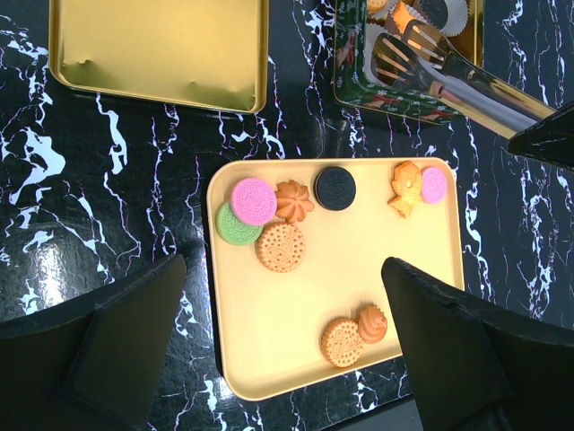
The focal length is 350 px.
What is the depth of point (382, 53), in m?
0.318
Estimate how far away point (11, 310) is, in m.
0.256
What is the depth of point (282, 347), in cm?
34.2
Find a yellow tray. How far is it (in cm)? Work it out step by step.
Position in the image: (273, 316)
Endpoints: (328, 159), (346, 372)
Apparent size = √((346 − 328)² + (372 − 159)²) = 214 px
Actual size ≈ 22.1 cm
Distance = focal length × actual size / apparent size = 350 × 22.1 / 214 = 36.1 cm
